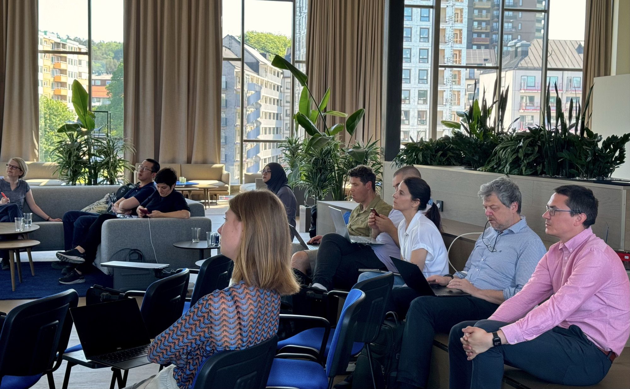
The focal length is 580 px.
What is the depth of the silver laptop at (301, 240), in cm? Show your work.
Edge pixels: (289, 224), (294, 252)
True size across the line of sight ≈ 23.6 cm
Size in the image = sqrt((294 - 289)^2 + (252 - 224)^2) = 28 px
Distance from the camera = focal length * true size / size in the image = 580 * 23.6 / 28 = 488.9 cm
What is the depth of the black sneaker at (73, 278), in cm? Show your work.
Edge pixels: (58, 279), (84, 276)
True size across the line of sight ≈ 25.4 cm
Size in the image = sqrt((84 - 58)^2 + (279 - 276)^2) = 26 px
Distance from the camera = focal length * true size / size in the image = 580 * 25.4 / 26 = 566.6 cm
